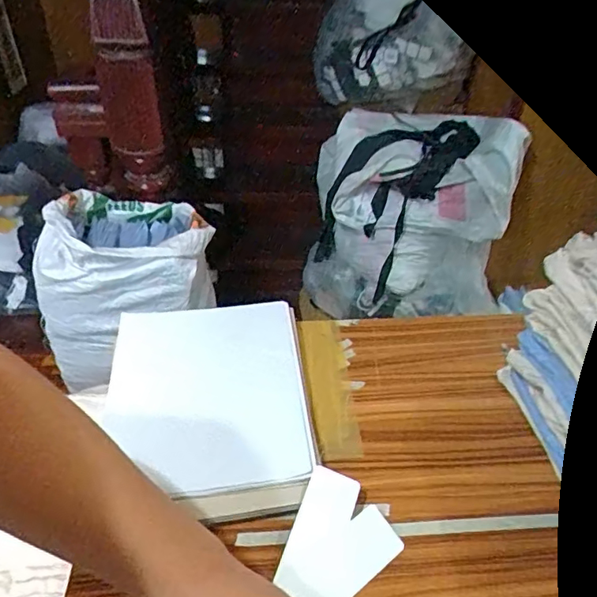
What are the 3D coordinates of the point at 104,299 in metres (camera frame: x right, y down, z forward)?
(-0.460, 0.003, 1.251)

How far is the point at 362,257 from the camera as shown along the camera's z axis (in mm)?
1431

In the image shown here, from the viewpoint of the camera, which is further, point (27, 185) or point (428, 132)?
point (27, 185)

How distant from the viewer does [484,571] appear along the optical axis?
446mm

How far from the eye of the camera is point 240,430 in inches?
20.71

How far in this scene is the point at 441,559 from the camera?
0.456 metres

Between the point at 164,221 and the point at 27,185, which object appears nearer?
the point at 164,221

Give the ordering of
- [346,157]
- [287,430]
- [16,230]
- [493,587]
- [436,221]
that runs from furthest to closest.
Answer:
[16,230], [346,157], [436,221], [287,430], [493,587]

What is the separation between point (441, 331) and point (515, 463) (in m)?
0.196

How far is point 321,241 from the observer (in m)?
1.530

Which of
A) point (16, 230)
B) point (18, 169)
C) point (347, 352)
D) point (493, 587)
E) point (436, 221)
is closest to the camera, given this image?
point (493, 587)

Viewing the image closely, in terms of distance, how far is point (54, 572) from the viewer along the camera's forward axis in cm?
70.7

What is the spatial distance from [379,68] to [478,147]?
353 millimetres

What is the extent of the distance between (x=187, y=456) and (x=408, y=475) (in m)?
0.216

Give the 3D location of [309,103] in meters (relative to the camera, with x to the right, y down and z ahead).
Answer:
(0.035, -0.636, 1.717)

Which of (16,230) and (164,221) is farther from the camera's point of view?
(16,230)

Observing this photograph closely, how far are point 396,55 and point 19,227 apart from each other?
1436mm

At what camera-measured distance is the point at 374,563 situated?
448mm

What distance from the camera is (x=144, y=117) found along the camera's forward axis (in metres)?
1.209

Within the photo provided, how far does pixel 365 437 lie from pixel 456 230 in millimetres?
893

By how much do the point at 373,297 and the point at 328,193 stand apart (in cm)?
36.1

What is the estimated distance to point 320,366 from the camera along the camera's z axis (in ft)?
2.037

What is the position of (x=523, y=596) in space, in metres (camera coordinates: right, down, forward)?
(0.184, 0.243, 0.429)
